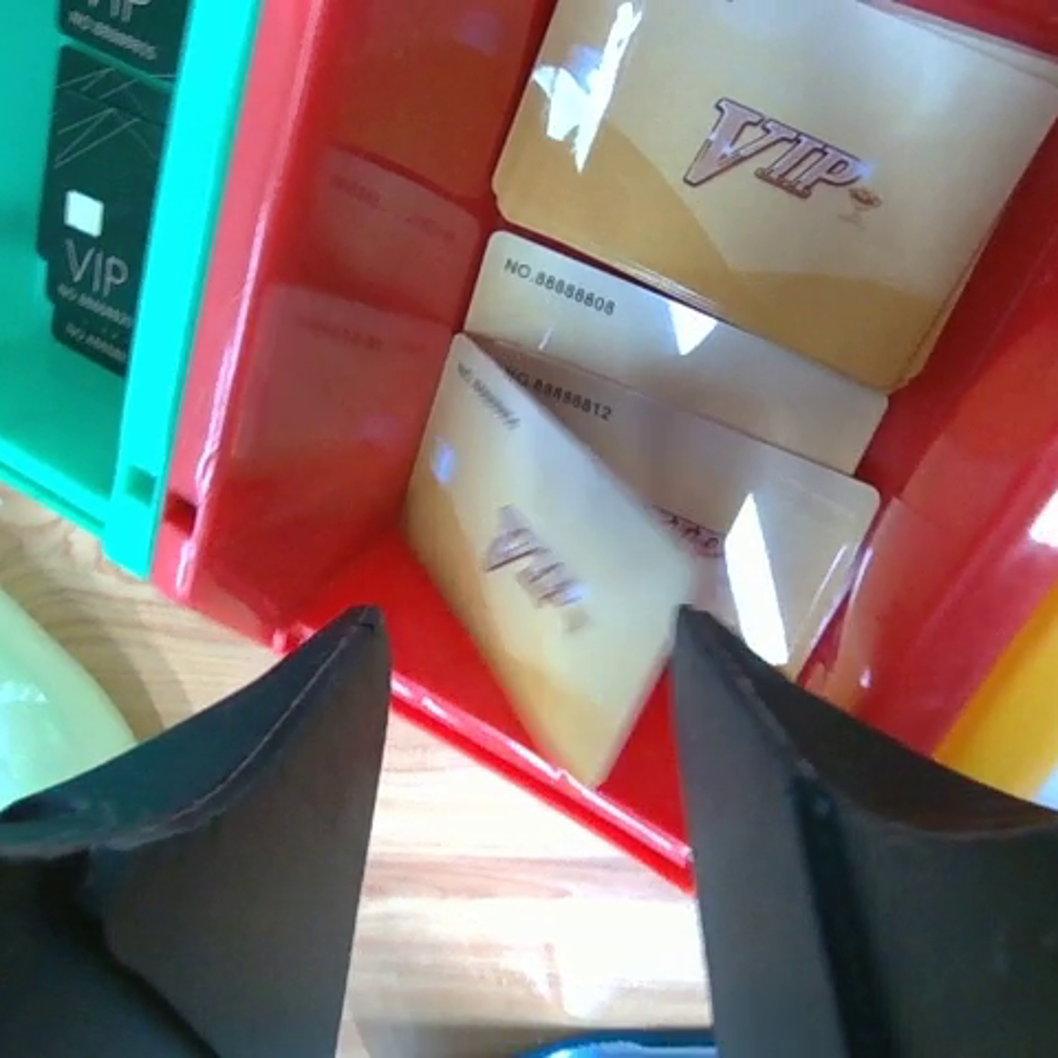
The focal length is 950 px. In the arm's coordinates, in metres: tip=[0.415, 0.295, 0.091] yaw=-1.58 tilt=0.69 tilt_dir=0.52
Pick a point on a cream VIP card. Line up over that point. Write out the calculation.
Cream VIP card: pixel (554, 560)
Where the gripper would land: (568, 571)
Offset right in the image ≈ -0.004 m
Offset up in the image ≈ 0.001 m
Image right, in the arm's axes = (cos(yaw), sin(yaw)) = (cos(-1.58), sin(-1.58)) = (-0.009, -1.000)
Image up, in the arm's axes = (-sin(yaw), cos(yaw)) = (1.000, -0.009)
Move = offset right × image right + offset up × image up = -0.004 × (-0.009, -1.000) + 0.001 × (1.000, -0.009) = (0.001, 0.004) m
Goal = tip + move = (0.415, 0.295) + (0.001, 0.004) = (0.416, 0.299) m
Distance to move = √(0.001² + 0.004²) = 0.004 m
Lined up before moving (within 0.02 m)? 0.004 < 0.02, so yes
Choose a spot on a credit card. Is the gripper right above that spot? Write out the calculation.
Credit card: pixel (768, 516)
Where the gripper would land: (568, 571)
Offset right in the image ≈ 0.031 m
Offset up in the image ≈ 0.005 m
Image right, in the arm's axes = (cos(yaw), sin(yaw)) = (cos(-1.58), sin(-1.58)) = (-0.009, -1.000)
Image up, in the arm's axes = (-sin(yaw), cos(yaw)) = (1.000, -0.009)
Move = offset right × image right + offset up × image up = 0.031 × (-0.009, -1.000) + 0.005 × (1.000, -0.009) = (0.005, -0.031) m
Goal = tip + move = (0.415, 0.295) + (0.005, -0.031) = (0.420, 0.264) m
Distance to move = √(0.005² + (-0.031)²) = 0.031 m
Lined up (within 0.02 m)? 0.031 ≥ 0.02, so no
